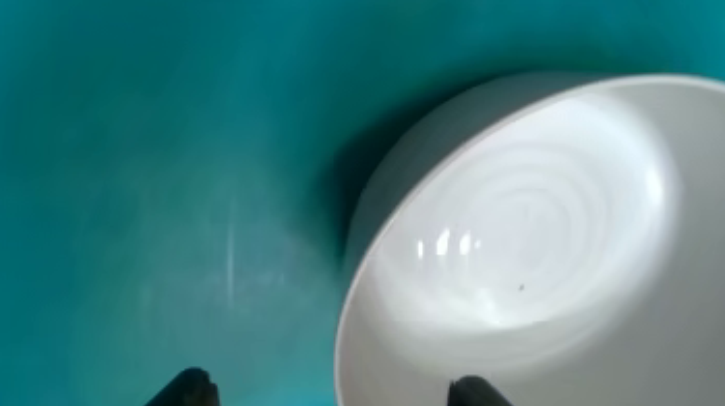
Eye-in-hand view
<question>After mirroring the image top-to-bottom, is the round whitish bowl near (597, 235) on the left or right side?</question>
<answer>right</answer>
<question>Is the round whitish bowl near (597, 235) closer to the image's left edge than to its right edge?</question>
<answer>no</answer>
